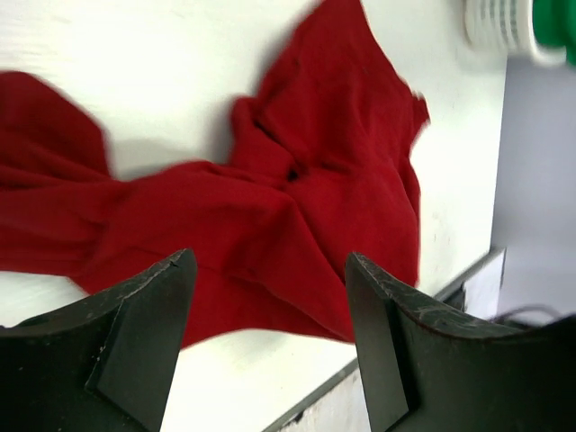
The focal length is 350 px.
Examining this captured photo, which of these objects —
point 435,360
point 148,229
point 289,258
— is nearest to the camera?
point 435,360

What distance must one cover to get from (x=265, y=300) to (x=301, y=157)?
0.388ft

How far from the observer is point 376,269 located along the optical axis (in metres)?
0.118

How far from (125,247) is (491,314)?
84.0cm

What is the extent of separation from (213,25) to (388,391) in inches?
10.24

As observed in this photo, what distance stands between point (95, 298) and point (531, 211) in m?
0.808

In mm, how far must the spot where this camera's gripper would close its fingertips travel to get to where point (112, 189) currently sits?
102

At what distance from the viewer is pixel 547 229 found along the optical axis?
0.681 meters

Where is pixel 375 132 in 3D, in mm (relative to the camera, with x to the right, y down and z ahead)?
(88, -81, 328)

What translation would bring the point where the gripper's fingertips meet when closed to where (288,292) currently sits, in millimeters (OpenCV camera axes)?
(10, 33, 95)

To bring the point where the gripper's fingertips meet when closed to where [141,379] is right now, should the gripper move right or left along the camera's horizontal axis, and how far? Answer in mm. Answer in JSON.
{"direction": "left", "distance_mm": 33}

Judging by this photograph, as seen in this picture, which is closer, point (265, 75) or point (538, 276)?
point (265, 75)

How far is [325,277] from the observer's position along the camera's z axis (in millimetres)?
239

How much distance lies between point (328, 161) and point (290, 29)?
0.389 feet

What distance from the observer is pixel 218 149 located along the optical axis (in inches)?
10.90

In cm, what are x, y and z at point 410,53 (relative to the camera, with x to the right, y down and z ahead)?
(15.4, -19.7, 41.6)

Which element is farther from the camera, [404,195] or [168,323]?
[404,195]

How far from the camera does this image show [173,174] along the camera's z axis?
0.205m

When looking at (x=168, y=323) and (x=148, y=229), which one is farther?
(x=148, y=229)

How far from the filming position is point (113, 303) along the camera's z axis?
8.9 centimetres

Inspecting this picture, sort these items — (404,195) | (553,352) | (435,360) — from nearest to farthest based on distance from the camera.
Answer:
(553,352) → (435,360) → (404,195)

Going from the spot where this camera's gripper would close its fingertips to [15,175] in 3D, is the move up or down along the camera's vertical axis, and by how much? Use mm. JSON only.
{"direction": "up", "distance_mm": 38}

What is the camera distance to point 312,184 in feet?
0.855

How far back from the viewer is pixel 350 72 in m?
0.340

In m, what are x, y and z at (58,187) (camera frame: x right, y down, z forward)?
(-0.112, -0.016, 0.177)

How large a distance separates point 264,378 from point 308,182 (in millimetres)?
216

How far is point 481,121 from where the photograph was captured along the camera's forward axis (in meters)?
0.576
